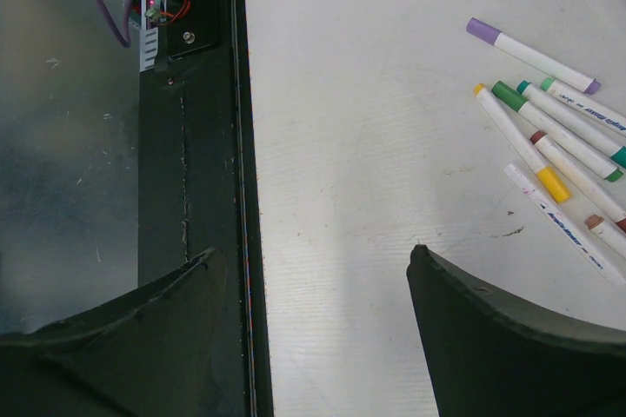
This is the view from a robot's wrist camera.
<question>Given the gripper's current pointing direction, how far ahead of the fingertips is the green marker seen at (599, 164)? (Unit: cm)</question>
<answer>About 13.3 cm, forward only.</answer>
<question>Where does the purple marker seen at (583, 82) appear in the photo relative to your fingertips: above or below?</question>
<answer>The purple marker seen at (583, 82) appears above the fingertips in the photo.</answer>
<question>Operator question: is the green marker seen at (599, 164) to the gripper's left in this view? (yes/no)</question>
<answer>no</answer>
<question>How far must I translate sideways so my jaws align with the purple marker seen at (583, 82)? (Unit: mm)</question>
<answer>217 mm to the right, roughly.</answer>
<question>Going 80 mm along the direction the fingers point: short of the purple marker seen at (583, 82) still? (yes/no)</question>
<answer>yes</answer>
